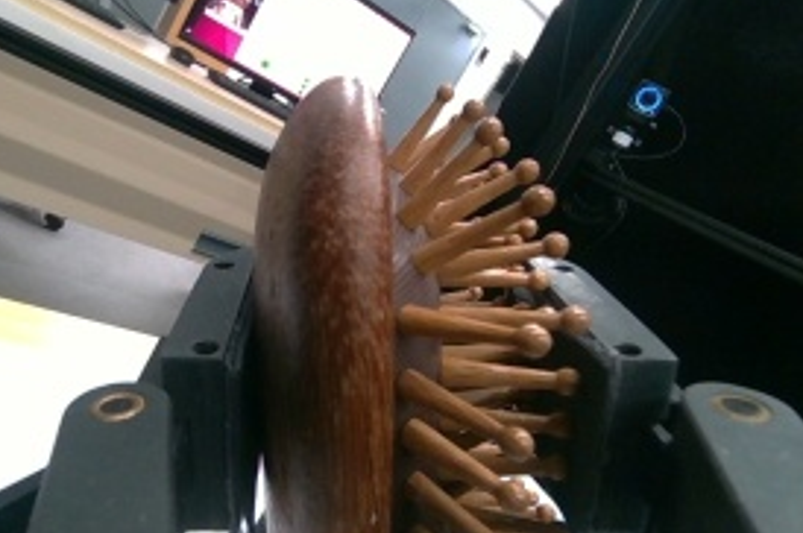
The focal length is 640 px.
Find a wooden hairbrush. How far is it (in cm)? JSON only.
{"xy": [359, 493], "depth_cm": 7.4}
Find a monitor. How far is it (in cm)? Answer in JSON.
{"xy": [282, 24], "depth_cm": 179.0}
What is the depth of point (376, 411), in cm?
7.5
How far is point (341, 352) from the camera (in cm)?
7.4
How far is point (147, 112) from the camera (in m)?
1.101
